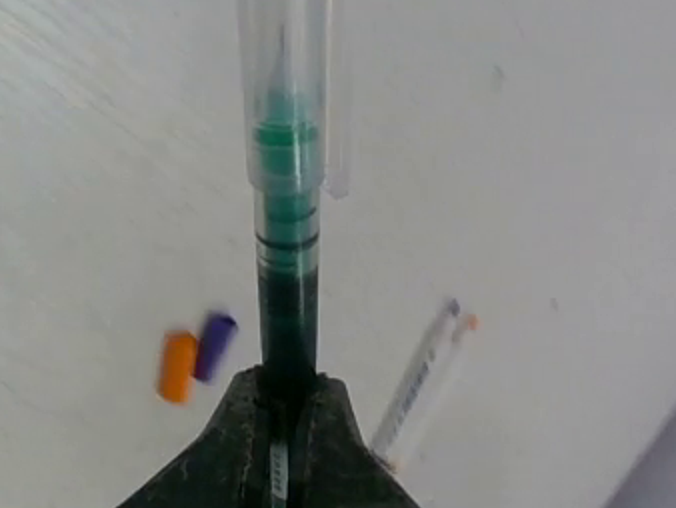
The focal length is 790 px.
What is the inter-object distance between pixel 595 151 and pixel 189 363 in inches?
10.99

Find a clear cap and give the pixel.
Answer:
(293, 21)

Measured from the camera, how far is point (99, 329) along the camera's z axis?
304 mm

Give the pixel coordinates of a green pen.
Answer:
[285, 249]

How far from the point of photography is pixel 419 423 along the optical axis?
19.21 inches

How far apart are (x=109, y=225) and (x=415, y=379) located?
23.3 cm

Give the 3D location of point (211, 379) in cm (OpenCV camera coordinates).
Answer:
(-5.8, 5.7, 35.3)

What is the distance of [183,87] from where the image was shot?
281 millimetres

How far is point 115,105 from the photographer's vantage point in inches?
10.54

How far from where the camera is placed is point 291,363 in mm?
137

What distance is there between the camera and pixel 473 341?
0.48 m

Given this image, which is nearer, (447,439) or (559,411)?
(447,439)

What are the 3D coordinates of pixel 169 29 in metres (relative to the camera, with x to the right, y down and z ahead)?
(-0.057, -0.075, 0.268)

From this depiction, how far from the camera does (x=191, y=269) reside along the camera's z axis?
320mm

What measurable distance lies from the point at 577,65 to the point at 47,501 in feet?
1.11

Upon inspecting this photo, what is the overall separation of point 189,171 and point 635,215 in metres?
0.36

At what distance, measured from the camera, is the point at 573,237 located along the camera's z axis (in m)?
0.50

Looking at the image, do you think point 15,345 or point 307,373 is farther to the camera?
point 15,345

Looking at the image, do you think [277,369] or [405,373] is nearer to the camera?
[277,369]
